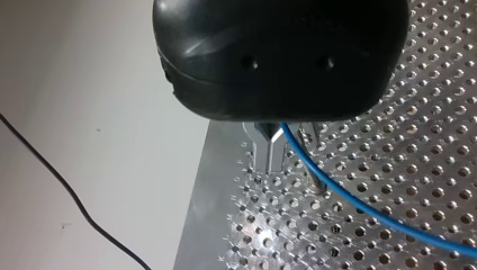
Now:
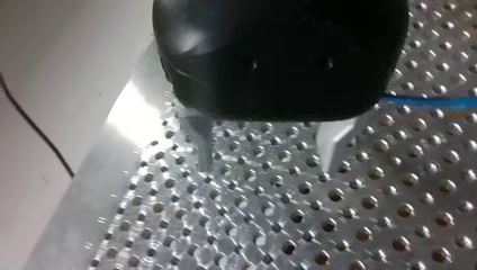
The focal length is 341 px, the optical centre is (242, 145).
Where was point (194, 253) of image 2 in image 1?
out of view
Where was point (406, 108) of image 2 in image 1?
[454, 202]
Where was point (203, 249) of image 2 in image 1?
out of view
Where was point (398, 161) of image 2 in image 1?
[458, 253]
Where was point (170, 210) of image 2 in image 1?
out of view
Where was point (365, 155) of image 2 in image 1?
[429, 250]
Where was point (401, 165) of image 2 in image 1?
[460, 257]
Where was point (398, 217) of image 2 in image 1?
out of view
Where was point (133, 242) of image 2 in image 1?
out of view
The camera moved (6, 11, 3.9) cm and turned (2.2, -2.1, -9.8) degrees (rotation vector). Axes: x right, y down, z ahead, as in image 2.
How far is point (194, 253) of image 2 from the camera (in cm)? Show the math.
In image 1: out of view, so can't triangulate
Depth by eye ≈ 22.2 cm
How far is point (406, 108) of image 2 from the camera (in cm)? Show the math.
In image 1: (454, 202)
Lens distortion: small
With the camera's turn undone = (454, 202) rotated by (-2.2, 2.1, 9.8) degrees = (459, 255)
Shift in y = 255 − 108 = 147 px
Pixels from centre = 255 − 145 = 110 px
Depth = (focal length × move down − pixels from centre × move ahead) / shift = (341 × 11 − 110 × 3.9) / 147 = (3751 − 429) / 147 = 3322 / 147 = 22.6 cm
